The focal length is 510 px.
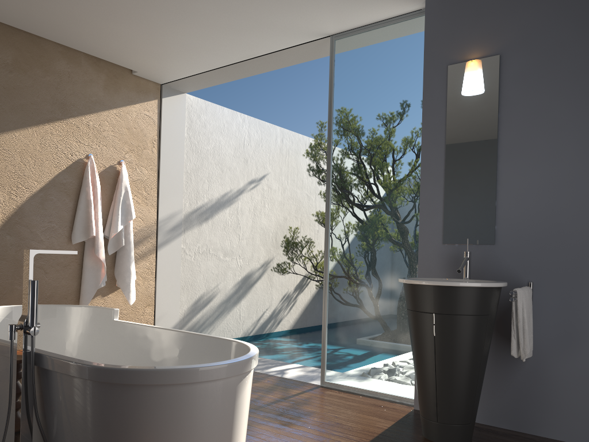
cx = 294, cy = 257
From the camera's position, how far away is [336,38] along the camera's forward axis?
432cm

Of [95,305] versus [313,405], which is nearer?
[313,405]

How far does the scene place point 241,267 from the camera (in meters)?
6.85

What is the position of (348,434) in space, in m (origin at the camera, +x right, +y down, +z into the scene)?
(0.33, 1.09, 3.15)

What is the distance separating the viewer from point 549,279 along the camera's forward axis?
3201 mm

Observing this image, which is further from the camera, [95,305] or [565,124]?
[95,305]

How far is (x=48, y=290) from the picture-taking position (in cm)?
476

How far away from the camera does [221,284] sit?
656 cm

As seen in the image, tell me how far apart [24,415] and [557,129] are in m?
3.33

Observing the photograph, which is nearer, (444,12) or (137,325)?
(137,325)

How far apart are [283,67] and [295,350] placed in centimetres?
327

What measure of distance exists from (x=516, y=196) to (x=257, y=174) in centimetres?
429

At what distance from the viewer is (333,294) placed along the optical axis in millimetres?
4312

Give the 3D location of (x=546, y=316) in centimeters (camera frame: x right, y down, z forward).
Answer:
(159, 37, 321)

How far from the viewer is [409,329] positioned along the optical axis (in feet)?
10.4

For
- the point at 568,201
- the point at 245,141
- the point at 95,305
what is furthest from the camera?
the point at 245,141

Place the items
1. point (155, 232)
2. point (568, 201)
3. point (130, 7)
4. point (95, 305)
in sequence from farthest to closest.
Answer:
point (155, 232), point (95, 305), point (130, 7), point (568, 201)

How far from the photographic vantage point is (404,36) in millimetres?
3960

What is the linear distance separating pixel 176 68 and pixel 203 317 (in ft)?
9.52

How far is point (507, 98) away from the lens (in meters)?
3.38

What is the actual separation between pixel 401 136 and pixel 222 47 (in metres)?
1.92

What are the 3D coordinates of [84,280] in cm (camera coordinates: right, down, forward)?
(-206, 22, 499)

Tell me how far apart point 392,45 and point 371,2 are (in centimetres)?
39
